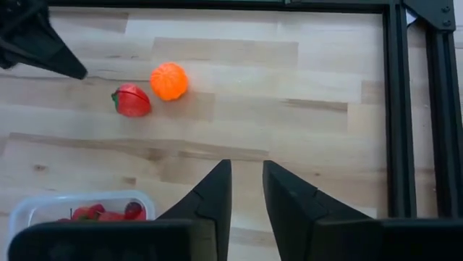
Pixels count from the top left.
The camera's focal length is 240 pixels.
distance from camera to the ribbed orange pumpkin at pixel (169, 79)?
~32 cm
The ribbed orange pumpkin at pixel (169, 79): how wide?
~5 cm
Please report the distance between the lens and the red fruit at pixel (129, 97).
~31 cm
